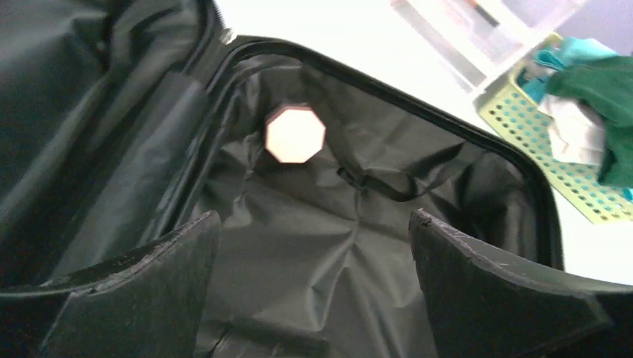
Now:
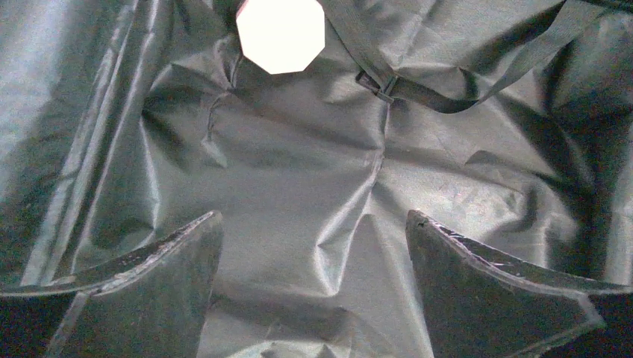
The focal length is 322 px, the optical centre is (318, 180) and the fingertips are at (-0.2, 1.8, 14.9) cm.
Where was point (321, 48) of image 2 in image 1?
[319, 148]
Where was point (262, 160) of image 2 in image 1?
[274, 221]
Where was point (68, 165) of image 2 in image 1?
[160, 204]
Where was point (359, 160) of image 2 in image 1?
[342, 227]
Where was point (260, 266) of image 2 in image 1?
[264, 302]
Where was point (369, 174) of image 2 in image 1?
[349, 237]
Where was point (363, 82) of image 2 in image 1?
[343, 175]
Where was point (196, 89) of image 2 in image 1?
[232, 167]
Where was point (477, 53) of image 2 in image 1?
[416, 165]
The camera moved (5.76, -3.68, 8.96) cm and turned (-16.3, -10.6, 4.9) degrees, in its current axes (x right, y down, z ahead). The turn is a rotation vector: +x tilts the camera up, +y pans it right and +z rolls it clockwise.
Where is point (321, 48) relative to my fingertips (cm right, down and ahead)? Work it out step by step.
Match in image 1: (319, 148)
Lens distortion: small
With the camera's turn undone = (319, 148) rotated by (16.3, 10.6, -4.9) degrees = (375, 46)
Parallax in x = 375 - 321 = 54 px
Pixels from centre = 375 - 318 = 57 px
Depth = (focal length × move right - pixels from centre × move ahead) / parallax = (322 × 5.76 - 57 × 8.96) / 54 = (1854.72 - 510.72) / 54 = 1344 / 54 = 24.9 cm
Right of the camera = (x - centre x) × depth / focal length = (321 - 318) × 24.9 / 322 = 0.2 cm
Down from the camera = (y - centre y) × depth / focal length = (48 - 180) × 24.9 / 322 = -10.2 cm
Offset = (right, down, depth) - fingertips = (0.2, -10.2, 24.9) - (-0.2, 1.8, 14.9) = (0.4, -12.0, 10.0) cm
Between the fingers? no
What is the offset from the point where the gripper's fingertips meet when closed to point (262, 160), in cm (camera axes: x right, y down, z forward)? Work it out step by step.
Match in image 1: (274, 221)
Lens distortion: small
With the camera's turn undone = (274, 221) rotated by (16.3, 10.6, -4.9) degrees = (334, 130)
Parallax in x = 334 - 262 = 72 px
Pixels from centre = 334 - 318 = 16 px
Depth = (focal length × move right - pixels from centre × move ahead) / parallax = (322 × 5.76 - 16 × 8.96) / 72 = (1854.72 - 143.36) / 72 = 1711.36 / 72 = 23.8 cm
Right of the camera = (x - centre x) × depth / focal length = (262 - 318) × 23.8 / 322 = -4.1 cm
Down from the camera = (y - centre y) × depth / focal length = (160 - 180) × 23.8 / 322 = -1.5 cm
Offset = (right, down, depth) - fingertips = (-4.1, -1.5, 23.8) - (-0.2, 1.8, 14.9) = (-3.9, -3.3, 8.9) cm
Between the fingers? no
